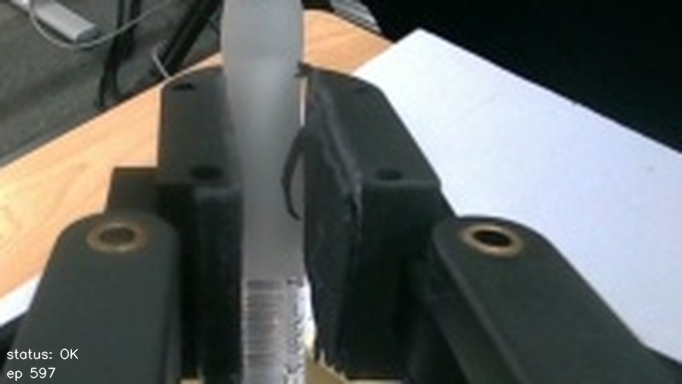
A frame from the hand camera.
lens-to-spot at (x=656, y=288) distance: 406mm.
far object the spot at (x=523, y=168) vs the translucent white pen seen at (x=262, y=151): The spot at (x=523, y=168).
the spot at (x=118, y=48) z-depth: 1594mm.
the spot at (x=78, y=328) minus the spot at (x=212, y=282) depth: -22mm.
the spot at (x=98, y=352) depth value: 61mm.
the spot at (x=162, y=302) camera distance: 69mm.
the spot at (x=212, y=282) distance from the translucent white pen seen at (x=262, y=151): 25mm.
